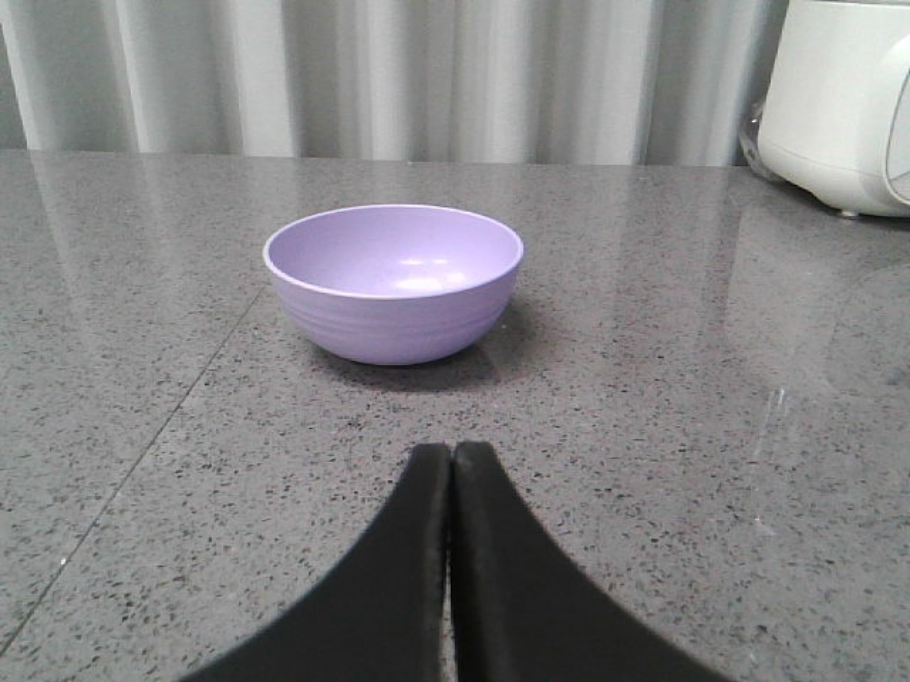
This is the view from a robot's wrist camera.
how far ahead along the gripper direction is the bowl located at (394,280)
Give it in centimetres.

30.5 centimetres

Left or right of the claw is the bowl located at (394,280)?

left

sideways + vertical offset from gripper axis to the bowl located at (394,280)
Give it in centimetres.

left: 3.3 centimetres / down: 6.0 centimetres

